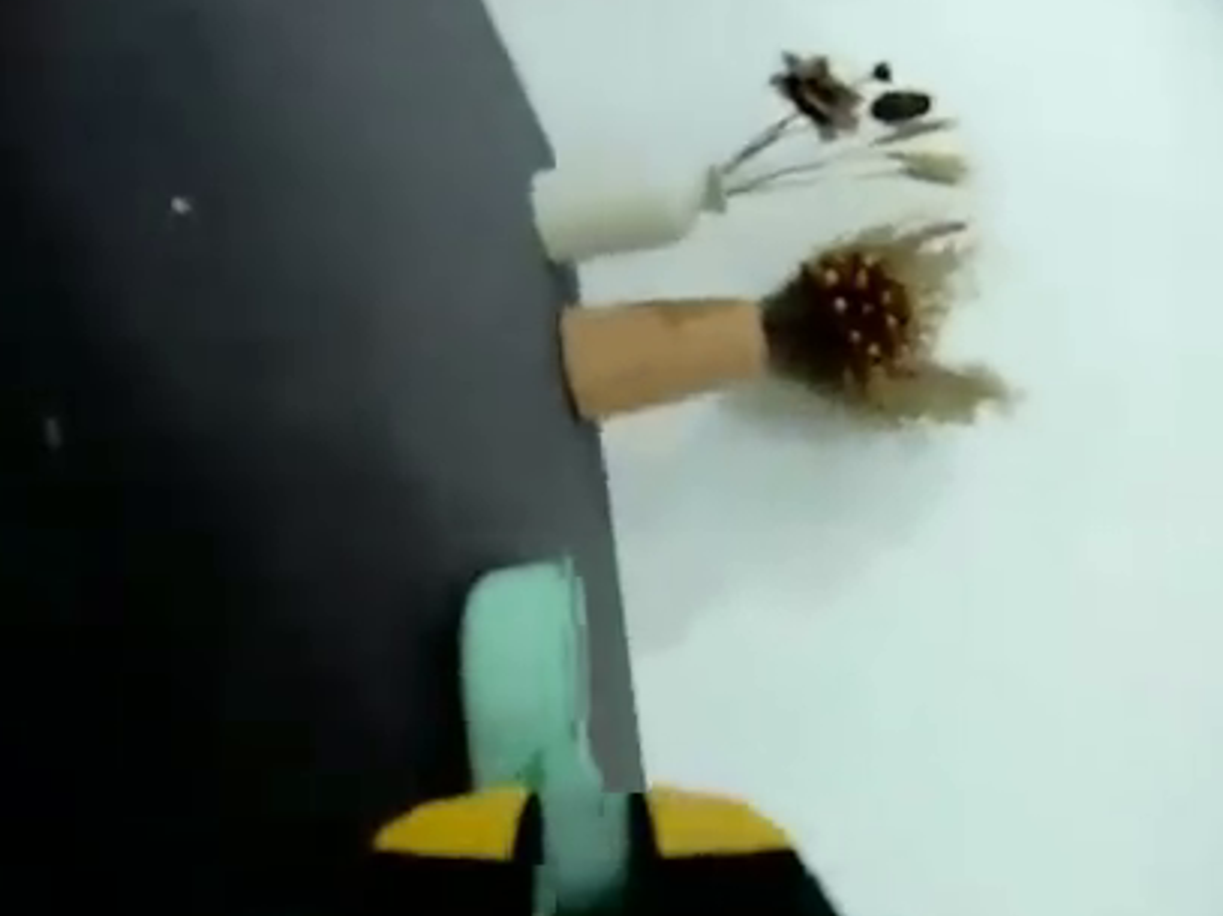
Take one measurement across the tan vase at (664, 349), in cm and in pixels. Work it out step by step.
Real size ≈ 7.0 cm
Edges: (661, 301), (668, 399)
Size in pixels = √((668 - 661)² + (399 - 301)²) = 98 px
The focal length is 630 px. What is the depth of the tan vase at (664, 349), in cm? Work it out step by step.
Distance = focal length · real size / size in pixels = 630 · 7.0 / 98 = 45.0 cm
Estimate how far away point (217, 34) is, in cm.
8.8
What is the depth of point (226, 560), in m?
0.093
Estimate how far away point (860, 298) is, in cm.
38.2
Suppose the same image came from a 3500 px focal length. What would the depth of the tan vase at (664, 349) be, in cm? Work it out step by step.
Distance = focal length · real size / size in pixels = 3500 · 7.0 / 98 = 250.0 cm
